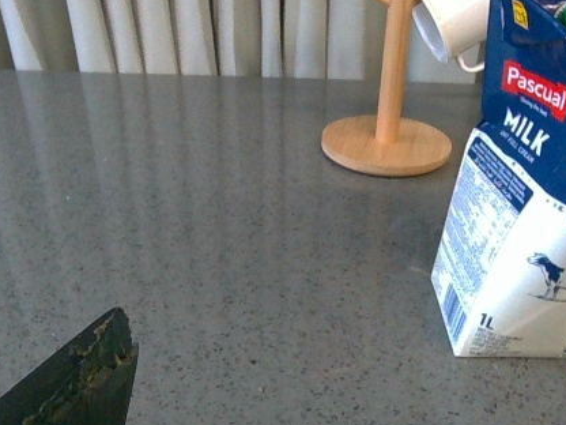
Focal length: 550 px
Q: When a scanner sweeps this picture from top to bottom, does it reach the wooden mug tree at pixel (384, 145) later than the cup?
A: yes
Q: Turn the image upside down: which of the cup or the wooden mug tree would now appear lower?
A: the cup
